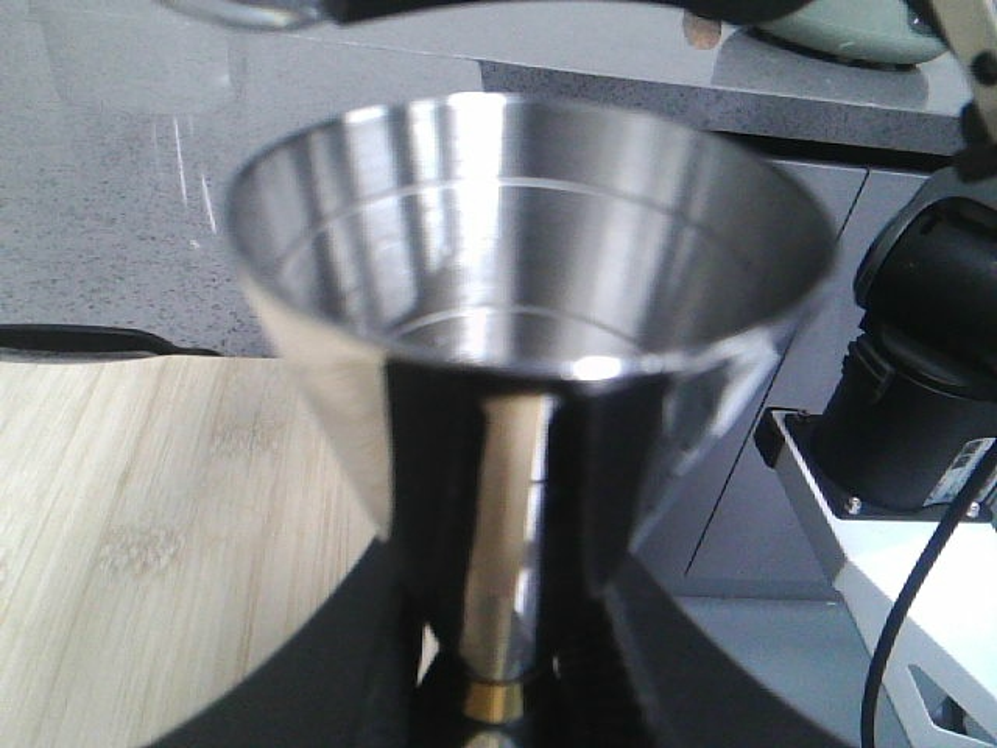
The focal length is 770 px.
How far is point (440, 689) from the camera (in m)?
0.09
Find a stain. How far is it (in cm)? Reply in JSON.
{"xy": [136, 552], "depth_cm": 20.4}
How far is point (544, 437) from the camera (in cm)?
6.0
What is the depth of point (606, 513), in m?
0.07
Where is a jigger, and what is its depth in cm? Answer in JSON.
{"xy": [521, 296], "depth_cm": 12.8}
